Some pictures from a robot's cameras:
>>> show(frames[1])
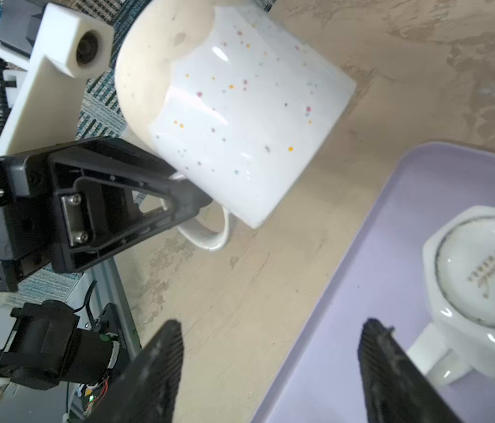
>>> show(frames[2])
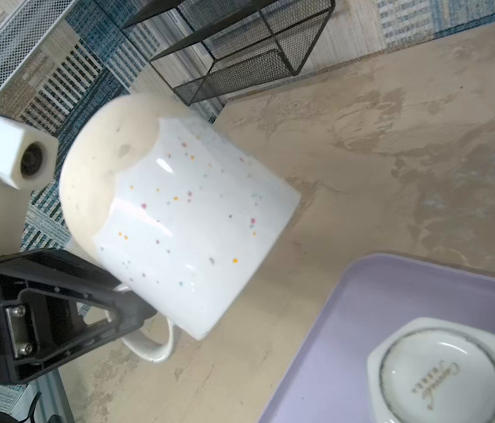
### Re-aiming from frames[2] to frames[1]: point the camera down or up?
down

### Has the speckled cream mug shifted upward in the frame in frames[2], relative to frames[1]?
no

